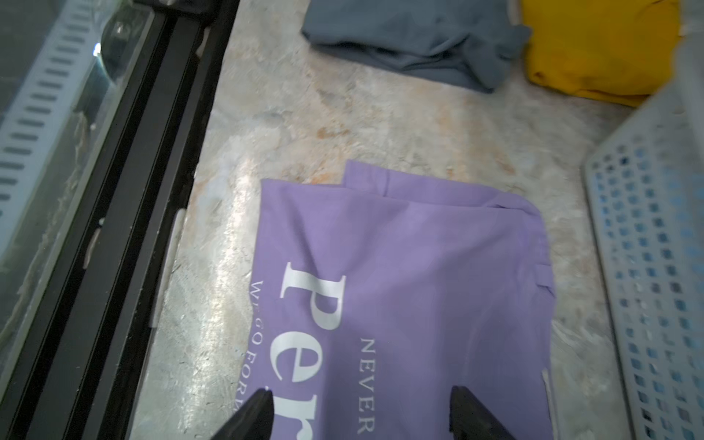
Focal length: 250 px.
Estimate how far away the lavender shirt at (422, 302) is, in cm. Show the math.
Actual size ≈ 24.0 cm
Opposite edges: (250, 299), (555, 305)
Apparent size = √((555 - 250)² + (305 - 299)²) = 305 px
Depth = focal length · actual size / apparent size = 250 · 24.0 / 305 = 19.7 cm
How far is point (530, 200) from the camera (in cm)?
21.5
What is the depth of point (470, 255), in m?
0.199
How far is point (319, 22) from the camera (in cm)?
21.1
